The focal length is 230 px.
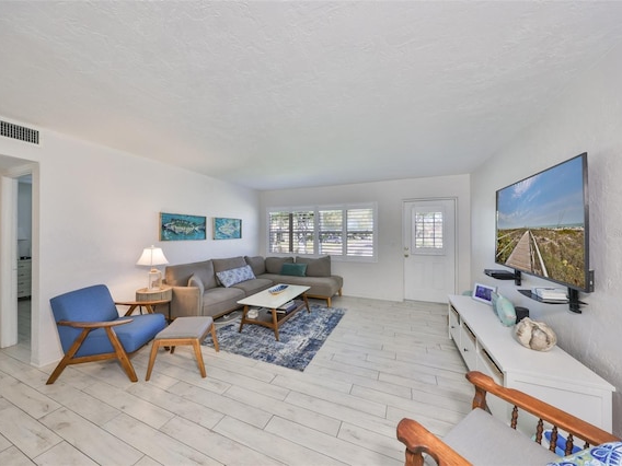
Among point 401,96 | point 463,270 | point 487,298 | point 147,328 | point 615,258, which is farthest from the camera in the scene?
point 463,270

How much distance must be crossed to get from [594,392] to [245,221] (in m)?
5.16

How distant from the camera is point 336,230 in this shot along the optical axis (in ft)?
16.8

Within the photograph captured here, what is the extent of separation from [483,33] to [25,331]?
554 centimetres

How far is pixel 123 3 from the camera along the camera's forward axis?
1.00m

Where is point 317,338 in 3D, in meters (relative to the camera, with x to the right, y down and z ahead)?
(0.06, 1.34, 2.92)

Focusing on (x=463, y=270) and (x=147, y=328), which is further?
(x=463, y=270)

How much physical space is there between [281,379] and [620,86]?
9.78ft

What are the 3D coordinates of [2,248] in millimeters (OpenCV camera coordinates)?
(-3572, 185, 2496)

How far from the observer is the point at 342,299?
473cm

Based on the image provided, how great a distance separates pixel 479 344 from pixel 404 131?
2.04 m

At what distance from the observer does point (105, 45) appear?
1.21 meters

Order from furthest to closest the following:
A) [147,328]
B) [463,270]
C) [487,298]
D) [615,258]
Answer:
1. [463,270]
2. [487,298]
3. [147,328]
4. [615,258]

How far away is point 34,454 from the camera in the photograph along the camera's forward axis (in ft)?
4.29

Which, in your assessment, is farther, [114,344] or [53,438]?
[114,344]

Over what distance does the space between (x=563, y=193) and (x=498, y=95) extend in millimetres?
848

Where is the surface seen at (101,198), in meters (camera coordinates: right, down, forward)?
(-2.53, -0.41, 2.65)

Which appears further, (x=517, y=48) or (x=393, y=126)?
(x=393, y=126)

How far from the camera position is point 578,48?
4.44 feet

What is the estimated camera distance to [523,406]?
1.11 m

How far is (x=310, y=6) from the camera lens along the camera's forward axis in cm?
104

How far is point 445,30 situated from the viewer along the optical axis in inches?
47.1

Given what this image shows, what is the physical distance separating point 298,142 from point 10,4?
6.72 feet
